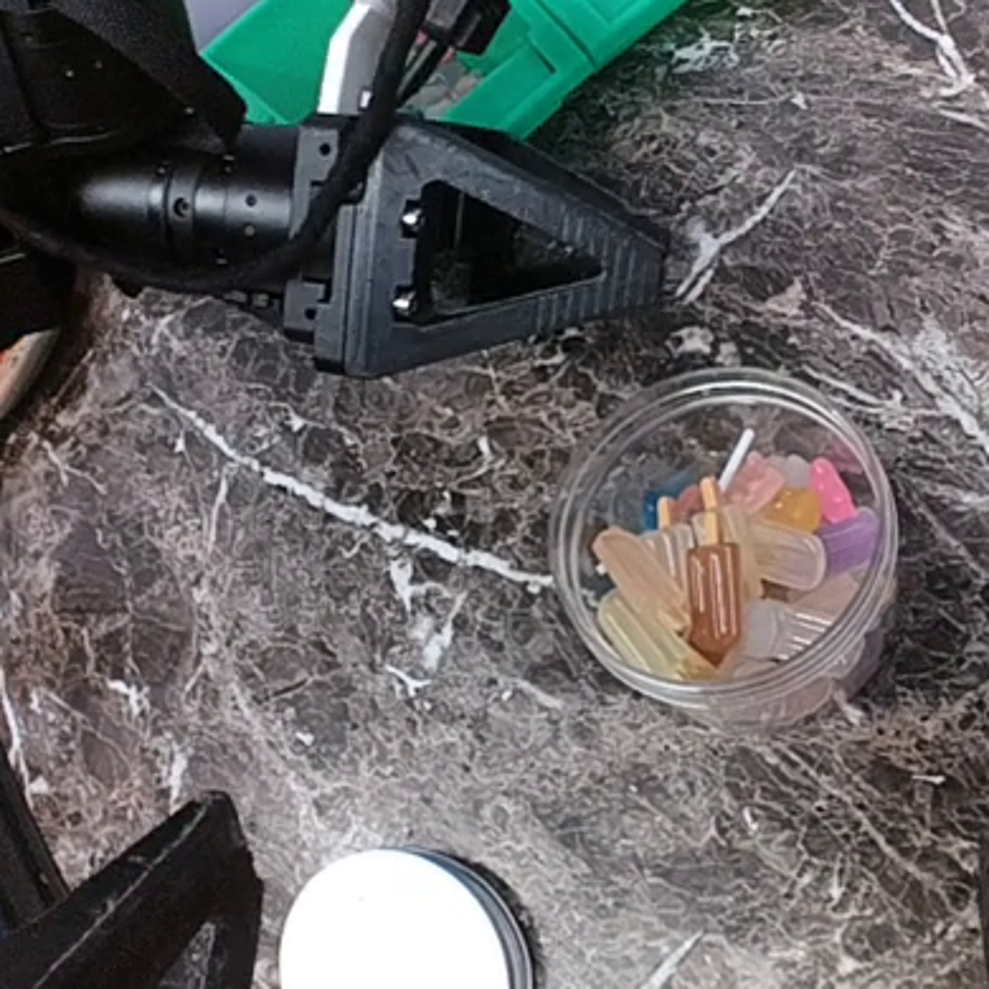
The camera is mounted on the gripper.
<question>Suppose the green plastic bin seen at (x=270, y=54) gets nudged to the left in the picture; would it end up more centred?
Options: no | yes</question>
<answer>no</answer>
<question>To nudge the lid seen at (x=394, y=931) with the gripper, which way should the gripper head, left or right, from the camera's view?
Options: right | left</question>
<answer>left</answer>
<question>Is the green plastic bin seen at (x=270, y=54)'s pixel x-coordinate greater than half the image width?
Options: no | yes</question>
<answer>no</answer>
